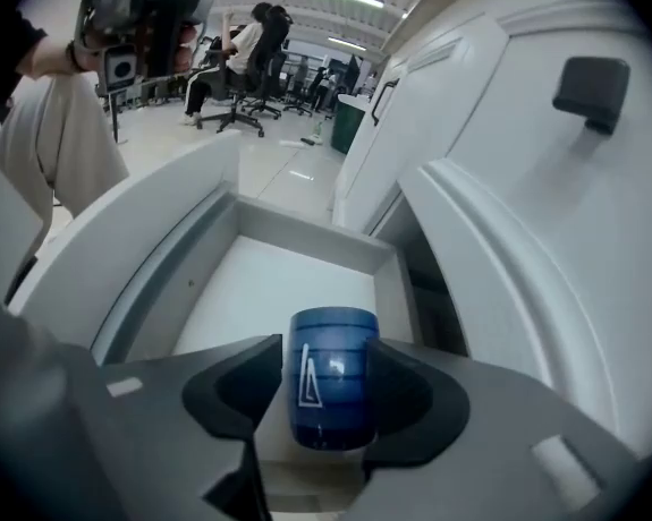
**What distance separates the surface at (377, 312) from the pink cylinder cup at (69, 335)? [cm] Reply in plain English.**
I can't tell, because I don't see any pink cylinder cup.

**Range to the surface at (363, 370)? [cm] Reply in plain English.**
The surface at (363, 370) lies at roughly 8.9 centimeters from the camera.

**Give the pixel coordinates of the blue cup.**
(332, 373)

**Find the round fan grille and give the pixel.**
This image doesn't seem to have a round fan grille in it.

